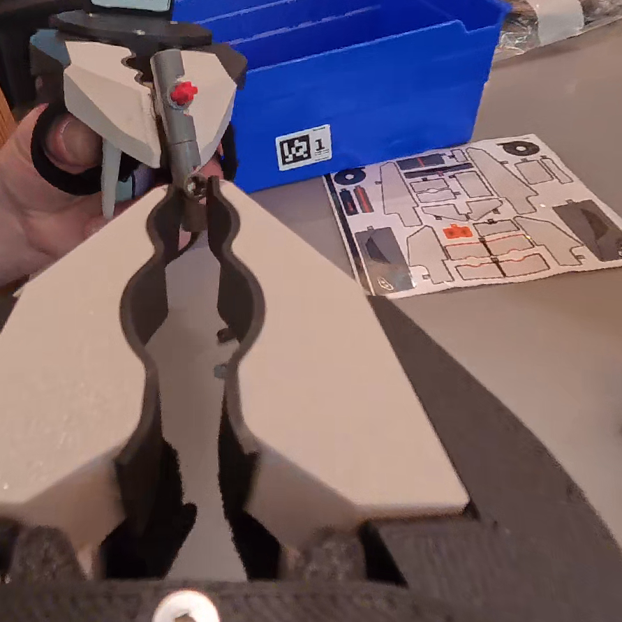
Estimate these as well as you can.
Check if pixel 489,239 is closer to camera than pixel 276,186.
(A) Yes
(B) No
(A)
Length of the straight line joining pixel 276,186 and pixel 472,285?
(A) 85 millimetres
(B) 167 millimetres
(C) 325 millimetres
(B)
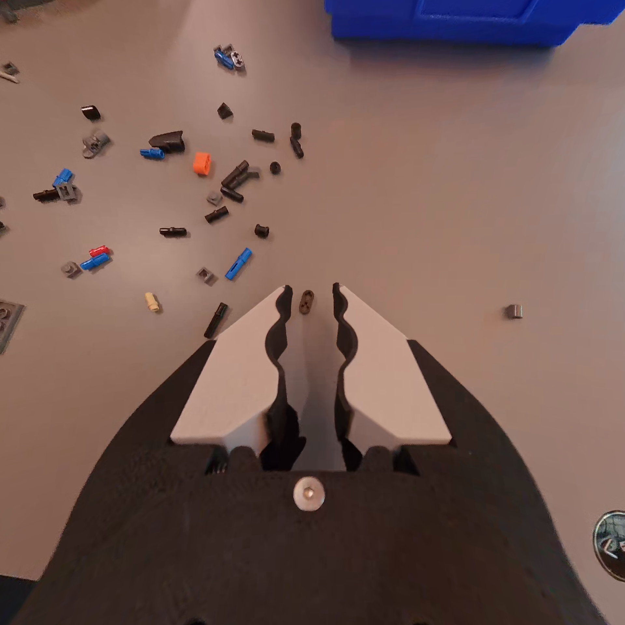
Check if pixel 309,114 is closer to camera than pixel 537,618.
(A) Yes
(B) No
(B)
Length of the straight line joining pixel 335,460 and pixel 526,67?
(A) 216 millimetres
(B) 331 millimetres
(B)
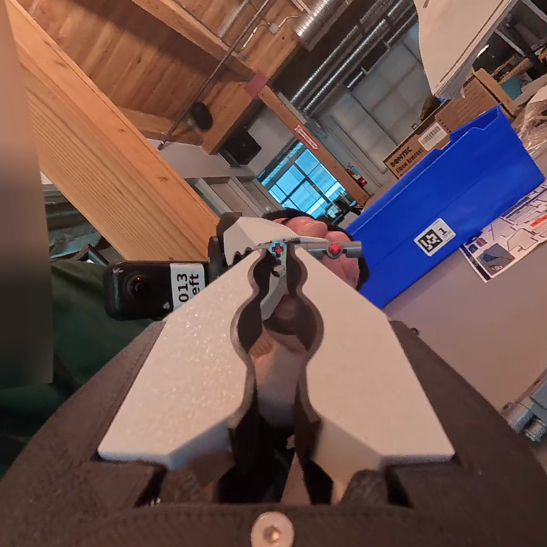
Check if pixel 159,463 is closer to camera than pixel 259,340.
(A) No
(B) Yes
(B)
Length of the straight line joining pixel 8,504 and pixel 543,158?
(A) 620 millimetres
(B) 391 millimetres
(A)
